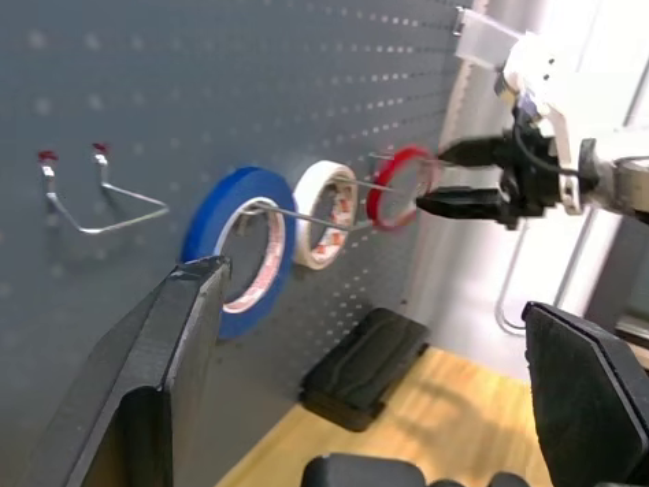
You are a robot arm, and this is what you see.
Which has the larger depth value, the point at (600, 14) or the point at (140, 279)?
point at (600, 14)
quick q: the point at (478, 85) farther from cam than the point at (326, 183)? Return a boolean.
True
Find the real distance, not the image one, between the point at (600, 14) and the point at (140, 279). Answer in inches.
30.4
